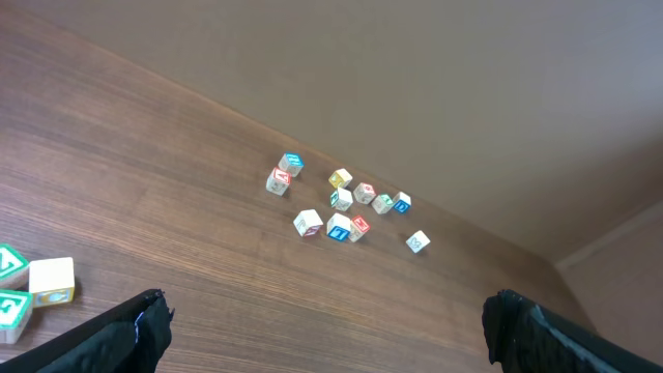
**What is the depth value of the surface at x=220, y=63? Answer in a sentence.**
The depth is 24.0 in.

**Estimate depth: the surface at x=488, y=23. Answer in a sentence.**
The depth is 22.7 in.

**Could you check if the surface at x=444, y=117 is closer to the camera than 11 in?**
nope

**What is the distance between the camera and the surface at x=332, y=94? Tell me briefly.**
Maybe 25.8 in.

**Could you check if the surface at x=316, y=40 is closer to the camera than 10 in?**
nope

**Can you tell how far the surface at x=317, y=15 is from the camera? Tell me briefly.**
Somewhere near 22.1 in.

